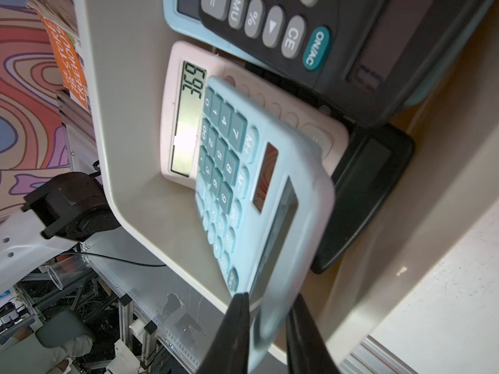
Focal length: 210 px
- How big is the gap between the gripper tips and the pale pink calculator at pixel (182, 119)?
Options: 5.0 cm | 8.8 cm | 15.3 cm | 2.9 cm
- 15.3 cm
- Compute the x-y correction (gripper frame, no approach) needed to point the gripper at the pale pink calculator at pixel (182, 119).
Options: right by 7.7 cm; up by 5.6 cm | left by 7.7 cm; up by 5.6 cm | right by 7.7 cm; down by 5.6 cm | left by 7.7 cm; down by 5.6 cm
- left by 7.7 cm; up by 5.6 cm
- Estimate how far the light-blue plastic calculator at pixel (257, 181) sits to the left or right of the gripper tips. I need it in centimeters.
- left by 0.8 cm
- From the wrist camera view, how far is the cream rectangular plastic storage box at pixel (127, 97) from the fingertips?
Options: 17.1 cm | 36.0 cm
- 17.1 cm
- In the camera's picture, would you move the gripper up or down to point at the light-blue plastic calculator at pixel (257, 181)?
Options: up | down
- up
